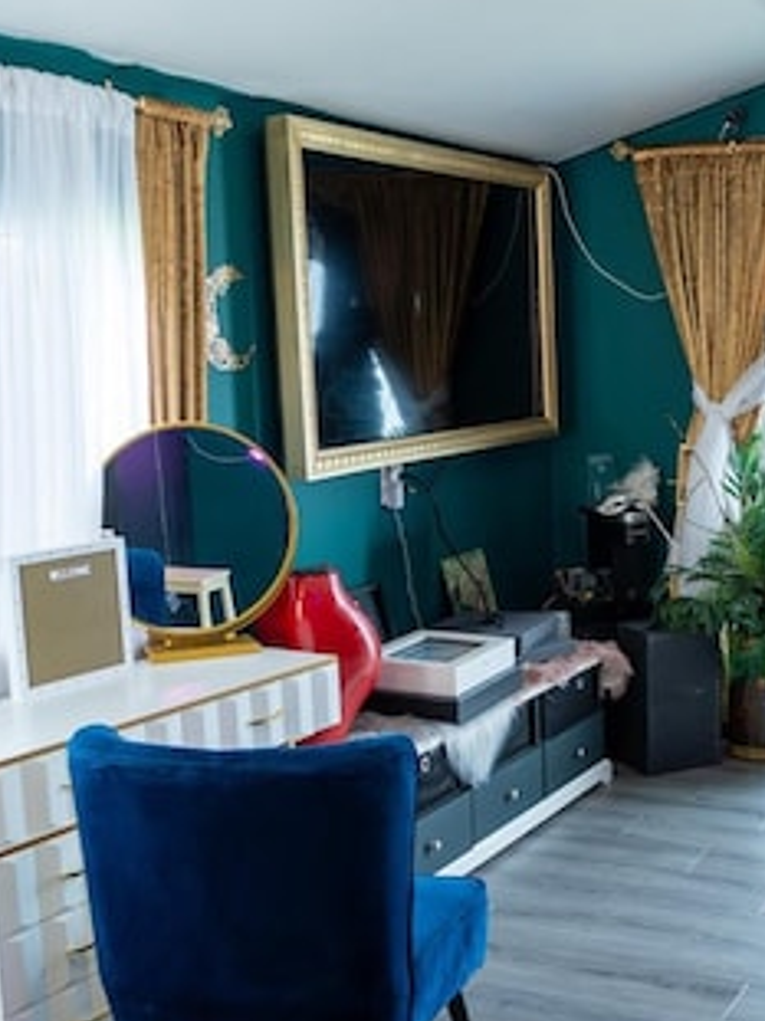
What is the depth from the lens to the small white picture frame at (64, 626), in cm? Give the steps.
Opposite edges: (72, 544), (72, 682)
Real size across the view: about 29.9 cm
Size in pixels = 682 - 544 = 138 px
Focal length: about 1390 px
Distance from the camera = focal length * real size / size in pixels = 1390 * 29.9 / 138 = 301.2 cm
